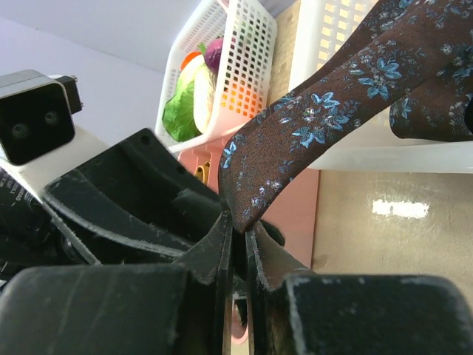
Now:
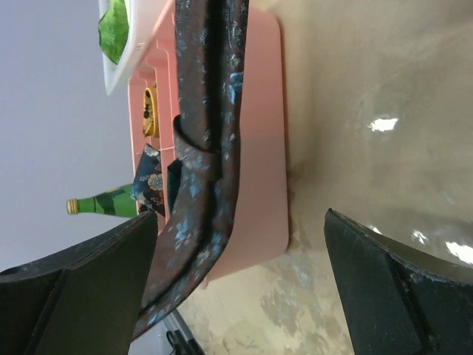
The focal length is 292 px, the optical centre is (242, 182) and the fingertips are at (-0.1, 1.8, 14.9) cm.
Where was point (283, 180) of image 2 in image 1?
[308, 266]
